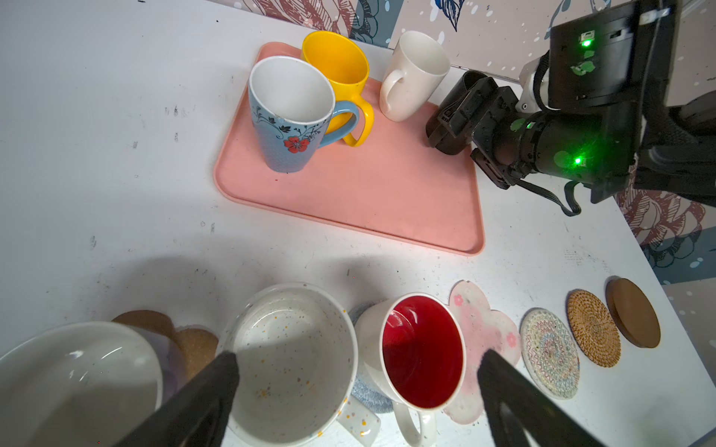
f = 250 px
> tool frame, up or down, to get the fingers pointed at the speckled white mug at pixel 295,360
It's down in the gripper's frame.
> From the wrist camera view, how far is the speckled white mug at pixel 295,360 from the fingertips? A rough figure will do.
The gap is 17 cm.
